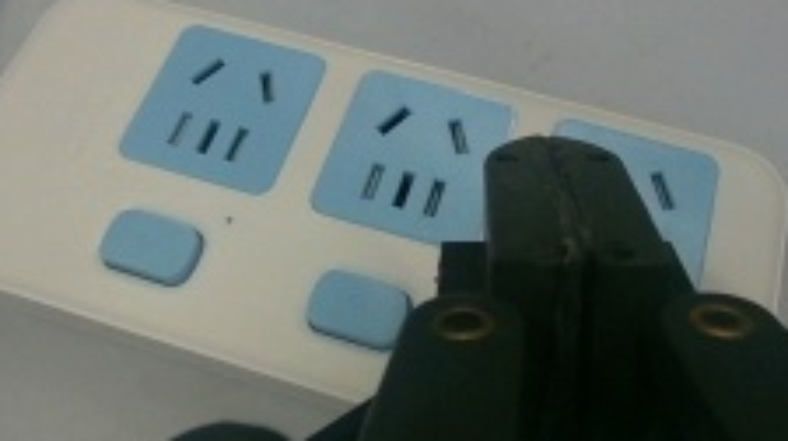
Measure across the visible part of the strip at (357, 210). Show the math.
Real size: about 6.9 cm
Edge pixels: (313, 386), (395, 60)
Size in pixels = sqrt((395 - 313)^2 + (386 - 60)^2) = 336 px
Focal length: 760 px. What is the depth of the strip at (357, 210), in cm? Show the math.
Distance from the camera = focal length * real size / size in pixels = 760 * 6.9 / 336 = 15.6 cm
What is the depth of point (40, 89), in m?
0.160
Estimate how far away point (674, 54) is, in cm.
20.0
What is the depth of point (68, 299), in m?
0.141
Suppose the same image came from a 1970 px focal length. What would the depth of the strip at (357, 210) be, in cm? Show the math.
Distance from the camera = focal length * real size / size in pixels = 1970 * 6.9 / 336 = 40.5 cm
